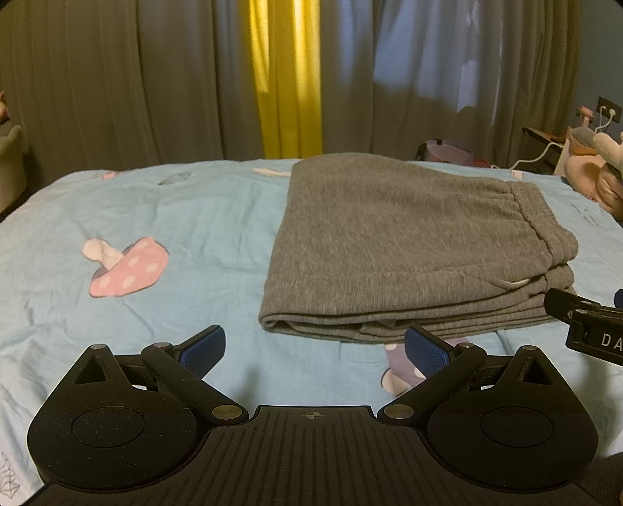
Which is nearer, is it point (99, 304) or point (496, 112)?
point (99, 304)

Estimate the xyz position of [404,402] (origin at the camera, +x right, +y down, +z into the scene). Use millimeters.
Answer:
(22, 35, 64)

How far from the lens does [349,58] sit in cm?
99.9

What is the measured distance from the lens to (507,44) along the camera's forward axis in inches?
37.33

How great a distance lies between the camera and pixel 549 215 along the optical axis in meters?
0.299

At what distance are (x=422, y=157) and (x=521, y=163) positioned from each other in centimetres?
63.7

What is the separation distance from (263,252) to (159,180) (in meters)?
0.347

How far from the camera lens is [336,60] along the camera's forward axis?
3.290ft

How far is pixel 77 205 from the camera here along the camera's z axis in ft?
1.362

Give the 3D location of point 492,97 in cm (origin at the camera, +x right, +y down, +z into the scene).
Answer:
(95.0, -86.2, 116.5)

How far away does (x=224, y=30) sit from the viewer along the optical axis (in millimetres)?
897

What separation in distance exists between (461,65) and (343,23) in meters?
0.650

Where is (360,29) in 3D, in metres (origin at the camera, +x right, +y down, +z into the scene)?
(0.192, -0.944, 0.918)

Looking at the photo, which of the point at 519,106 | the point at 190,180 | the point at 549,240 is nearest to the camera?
the point at 549,240

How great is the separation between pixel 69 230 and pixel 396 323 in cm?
50.6

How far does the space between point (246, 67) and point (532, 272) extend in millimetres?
1244

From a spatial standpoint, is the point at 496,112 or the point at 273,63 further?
the point at 496,112

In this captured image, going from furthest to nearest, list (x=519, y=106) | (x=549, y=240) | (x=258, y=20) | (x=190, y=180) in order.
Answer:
1. (x=519, y=106)
2. (x=258, y=20)
3. (x=190, y=180)
4. (x=549, y=240)

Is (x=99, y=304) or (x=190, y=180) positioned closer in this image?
(x=99, y=304)

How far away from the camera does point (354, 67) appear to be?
3.363ft

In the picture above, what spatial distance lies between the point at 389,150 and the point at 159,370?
1445mm

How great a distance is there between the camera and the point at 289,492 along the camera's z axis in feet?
0.122

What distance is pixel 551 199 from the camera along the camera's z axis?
517 mm
